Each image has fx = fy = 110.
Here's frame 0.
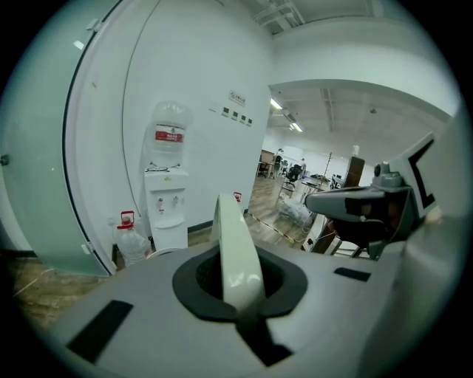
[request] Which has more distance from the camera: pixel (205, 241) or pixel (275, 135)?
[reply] pixel (275, 135)
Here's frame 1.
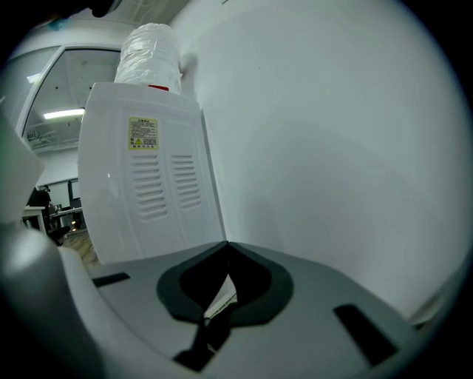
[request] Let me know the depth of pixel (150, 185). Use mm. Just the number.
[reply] 169
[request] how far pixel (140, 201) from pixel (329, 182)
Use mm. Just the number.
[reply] 292
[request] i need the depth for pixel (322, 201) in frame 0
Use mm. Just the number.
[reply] 114
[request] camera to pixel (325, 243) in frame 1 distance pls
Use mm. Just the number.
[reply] 141
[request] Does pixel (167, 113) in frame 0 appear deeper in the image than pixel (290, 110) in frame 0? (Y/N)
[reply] N
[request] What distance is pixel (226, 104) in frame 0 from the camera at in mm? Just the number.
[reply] 929
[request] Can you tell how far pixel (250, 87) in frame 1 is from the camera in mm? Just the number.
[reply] 168
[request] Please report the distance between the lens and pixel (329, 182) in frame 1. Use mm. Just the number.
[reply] 129
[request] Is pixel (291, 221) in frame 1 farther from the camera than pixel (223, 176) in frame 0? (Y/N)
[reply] N
